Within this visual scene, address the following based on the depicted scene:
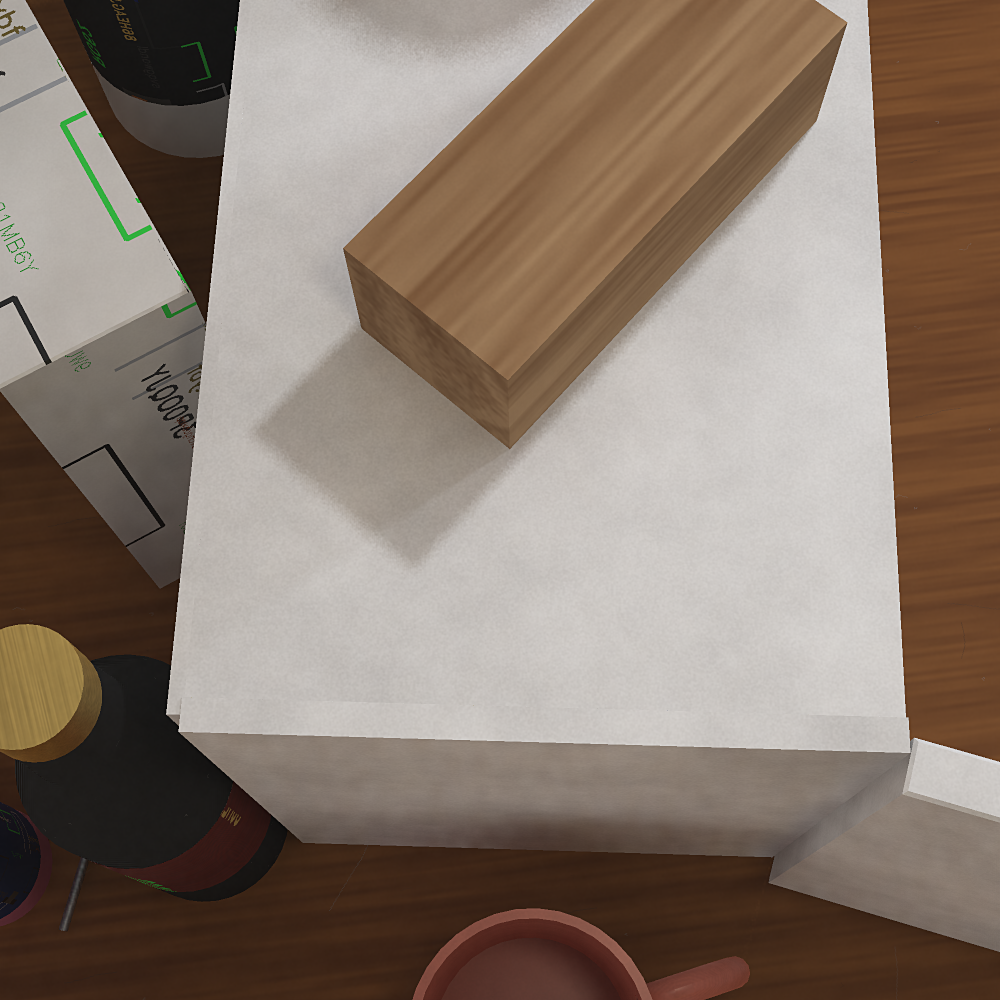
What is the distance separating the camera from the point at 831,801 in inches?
17.46

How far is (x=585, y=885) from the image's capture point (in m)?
0.574

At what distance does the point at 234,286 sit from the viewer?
0.412 m

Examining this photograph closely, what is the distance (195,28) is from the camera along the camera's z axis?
0.596 meters

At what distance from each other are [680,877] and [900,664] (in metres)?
0.224

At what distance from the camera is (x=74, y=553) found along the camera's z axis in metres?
0.619

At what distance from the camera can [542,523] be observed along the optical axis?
0.389 m

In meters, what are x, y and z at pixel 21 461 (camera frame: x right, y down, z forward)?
(-0.194, -0.016, 0.632)

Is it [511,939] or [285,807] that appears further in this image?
[511,939]

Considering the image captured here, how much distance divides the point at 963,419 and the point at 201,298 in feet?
1.044

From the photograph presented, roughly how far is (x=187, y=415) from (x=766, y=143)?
0.674 feet

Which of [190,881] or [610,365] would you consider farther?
[190,881]

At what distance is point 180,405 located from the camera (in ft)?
1.607

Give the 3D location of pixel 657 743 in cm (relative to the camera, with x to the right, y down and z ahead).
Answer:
(3.7, 5.8, 37.0)

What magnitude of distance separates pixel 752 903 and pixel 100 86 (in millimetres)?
443

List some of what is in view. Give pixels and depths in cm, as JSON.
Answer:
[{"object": "block", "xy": [585, 193], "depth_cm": 37.0}]

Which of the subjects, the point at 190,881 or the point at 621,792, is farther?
the point at 190,881

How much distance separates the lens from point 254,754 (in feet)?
1.312
